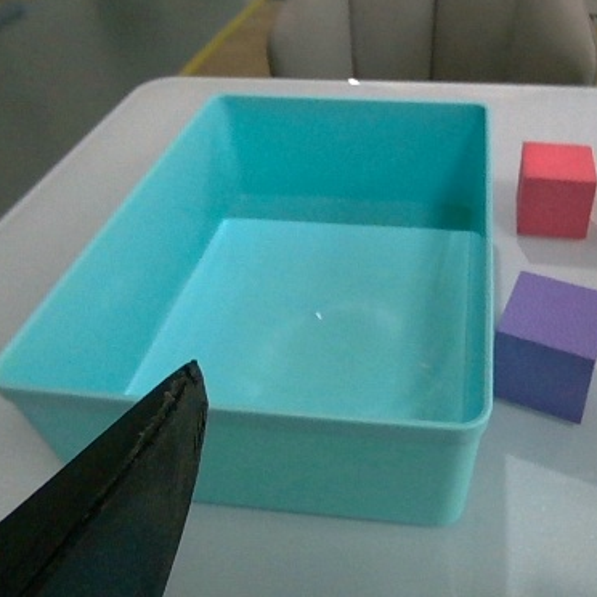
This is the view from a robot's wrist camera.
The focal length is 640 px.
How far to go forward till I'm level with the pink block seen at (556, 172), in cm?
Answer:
I'd say 38.7 cm.
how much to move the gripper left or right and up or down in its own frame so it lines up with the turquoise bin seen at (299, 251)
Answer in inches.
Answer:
The sideways and vertical offset from the gripper's axis to the turquoise bin seen at (299, 251) is 3.3 in left and 8.6 in down.
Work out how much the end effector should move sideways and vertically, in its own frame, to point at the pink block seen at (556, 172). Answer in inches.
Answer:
The sideways and vertical offset from the gripper's axis to the pink block seen at (556, 172) is 4.9 in right and 6.1 in down.
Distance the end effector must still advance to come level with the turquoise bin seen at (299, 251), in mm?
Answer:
372 mm in the pointing direction.
